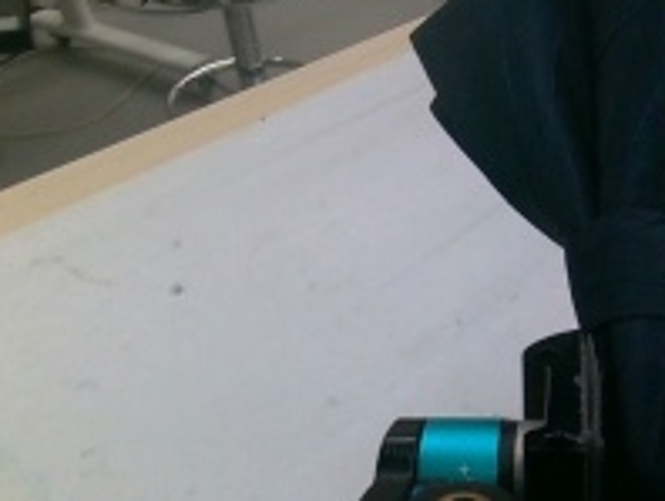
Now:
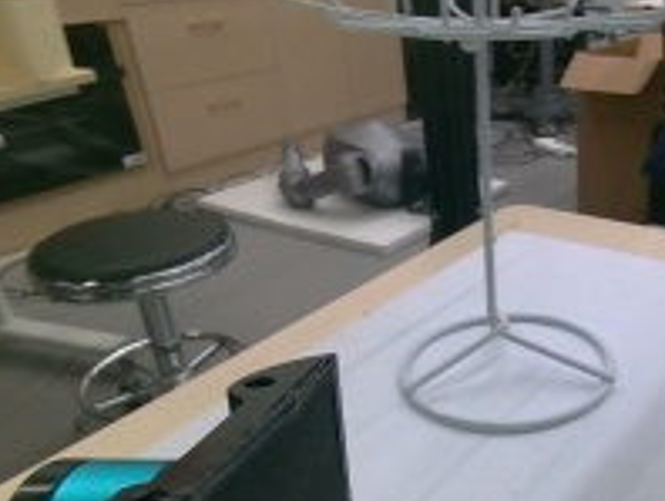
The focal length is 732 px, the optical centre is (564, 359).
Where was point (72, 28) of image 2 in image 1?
out of view
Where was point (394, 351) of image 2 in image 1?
hidden
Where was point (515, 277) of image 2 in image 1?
hidden
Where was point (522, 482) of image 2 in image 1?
hidden
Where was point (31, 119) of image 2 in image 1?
out of view
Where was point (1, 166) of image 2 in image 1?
out of view
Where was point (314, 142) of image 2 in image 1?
out of view
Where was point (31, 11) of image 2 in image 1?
out of view
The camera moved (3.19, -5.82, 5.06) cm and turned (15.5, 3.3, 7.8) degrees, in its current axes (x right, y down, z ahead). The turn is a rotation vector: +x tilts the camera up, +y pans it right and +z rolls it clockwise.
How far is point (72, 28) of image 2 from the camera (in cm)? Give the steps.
Same point in image 1: out of view, so can't triangulate
Estimated depth ≈ 223.5 cm
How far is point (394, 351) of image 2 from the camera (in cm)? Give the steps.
Same point in image 1: hidden, so can't triangulate
Estimated depth ≈ 49.3 cm
